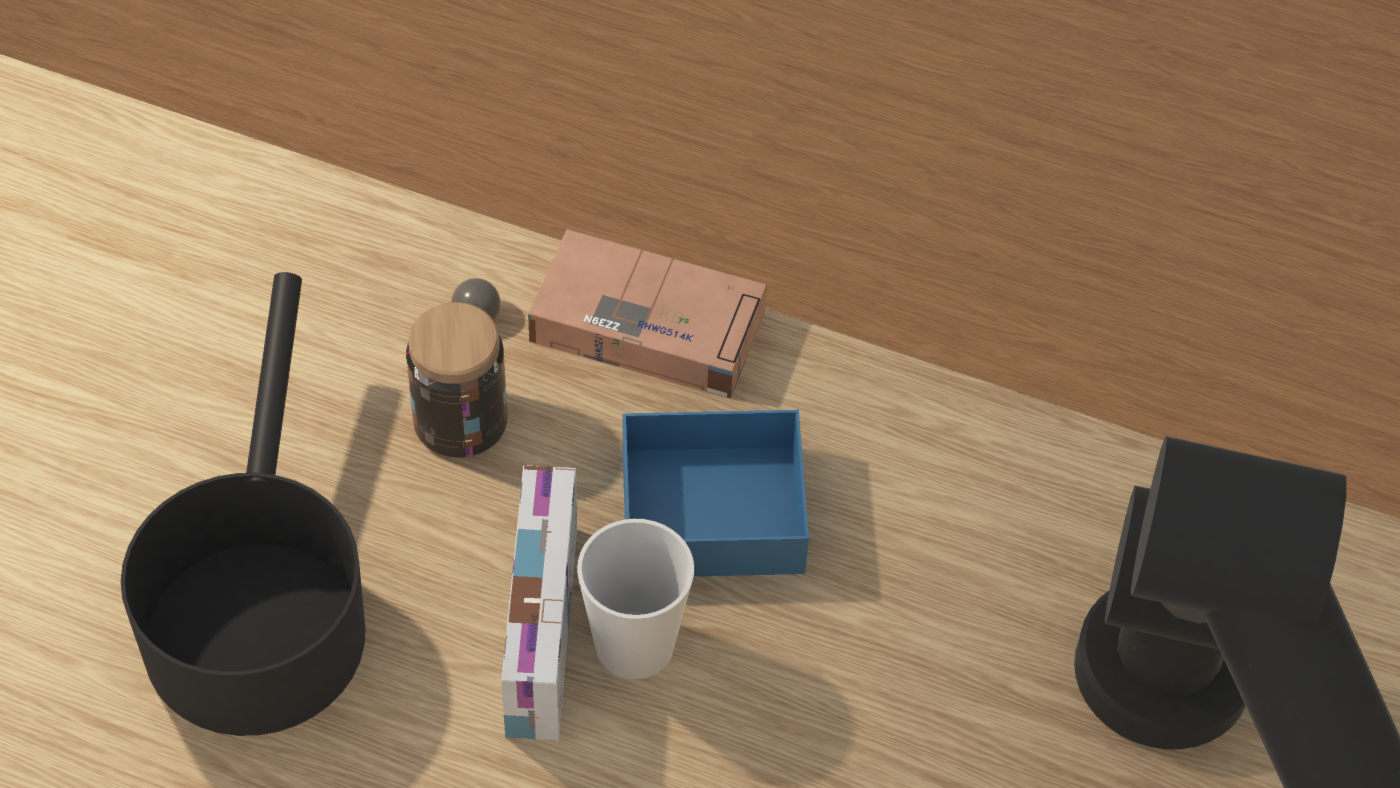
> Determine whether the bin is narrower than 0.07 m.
no
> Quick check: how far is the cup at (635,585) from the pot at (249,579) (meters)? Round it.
0.3 m
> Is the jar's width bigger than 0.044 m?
yes
